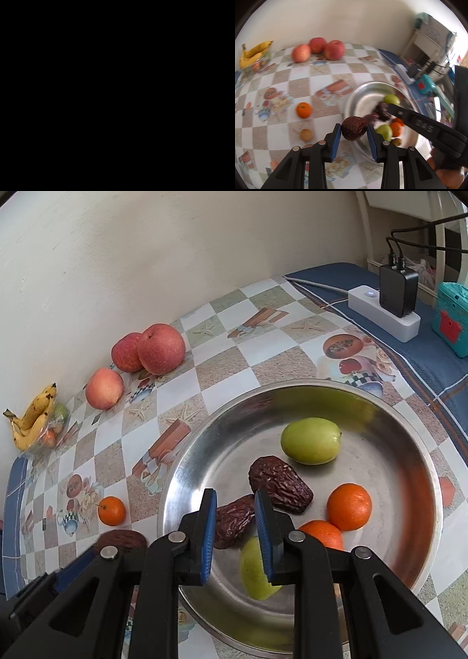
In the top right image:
The small brown fruit seen at [306, 135] — depth in centimetres?
About 14.5 centimeters

The wrinkled dried date seen at [354, 128] — depth in centimetres?
About 10.8 centimeters

The steel plate seen at [363, 90] — depth in centimetres?
About 22.9 centimeters

The checked tablecloth seen at [325, 69] — depth in centimetres?
About 25.7 centimeters

